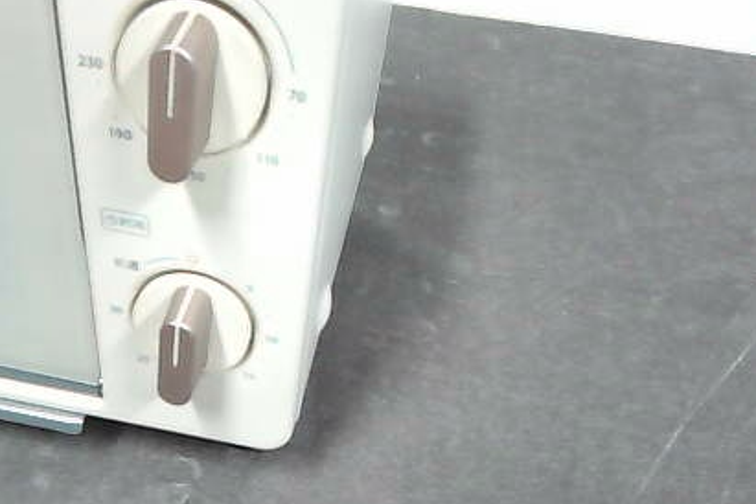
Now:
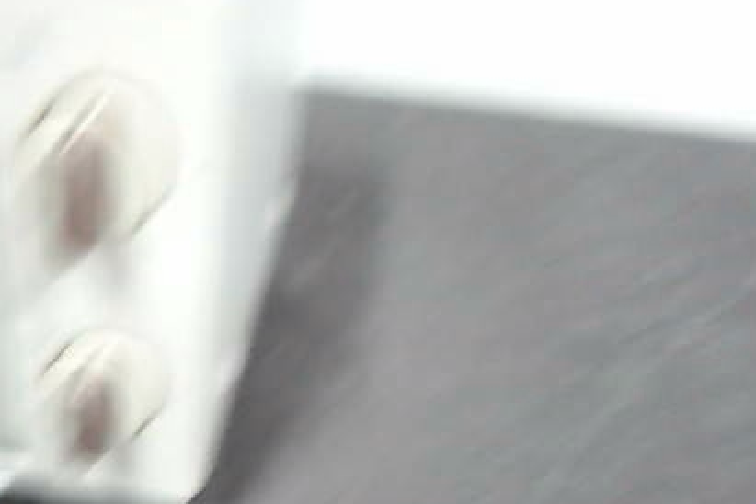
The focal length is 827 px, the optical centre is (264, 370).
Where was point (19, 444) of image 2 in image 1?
[101, 381]
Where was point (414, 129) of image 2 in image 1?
[513, 54]
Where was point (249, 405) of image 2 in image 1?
[337, 349]
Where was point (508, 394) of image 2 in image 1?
[621, 347]
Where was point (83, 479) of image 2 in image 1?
[163, 420]
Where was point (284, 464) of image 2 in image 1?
[375, 413]
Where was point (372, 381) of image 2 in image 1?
[470, 328]
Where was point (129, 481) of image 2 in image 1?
[213, 422]
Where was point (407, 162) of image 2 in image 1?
[506, 90]
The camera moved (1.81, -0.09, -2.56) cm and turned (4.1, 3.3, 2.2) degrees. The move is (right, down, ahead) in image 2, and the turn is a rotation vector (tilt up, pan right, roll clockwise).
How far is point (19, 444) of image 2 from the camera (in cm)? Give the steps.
Match in image 1: (101, 381)
Lens distortion: small
Without the rotation = (101, 381) rotated by (-4.1, -3.3, -2.2) degrees = (52, 448)
Shift in x = 52 - 19 = 33 px
Pixels from centre = 52 - 264 = -212 px
Depth = (focal length * move right - pixels from centre * move ahead) / shift = (827 * 1.81 - (-212) * (-2.56)) / 33 = (1496.87 - 542.72) / 33 = 954.15 / 33 = 28.9 cm
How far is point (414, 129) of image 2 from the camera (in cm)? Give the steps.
Match in image 1: (513, 54)
Lens distortion: small
Without the rotation = (513, 54) rotated by (-4.1, -3.3, -2.2) degrees = (446, 116)
Shift in x = 446 - 414 = 32 px
Pixels from centre = 446 - 264 = 182 px
Depth = (focal length * move right - pixels from centre * move ahead) / shift = (827 * 1.81 - 182 * (-2.56)) / 32 = (1496.87 - (-465.92)) / 32 = 1962.79 / 32 = 61.3 cm
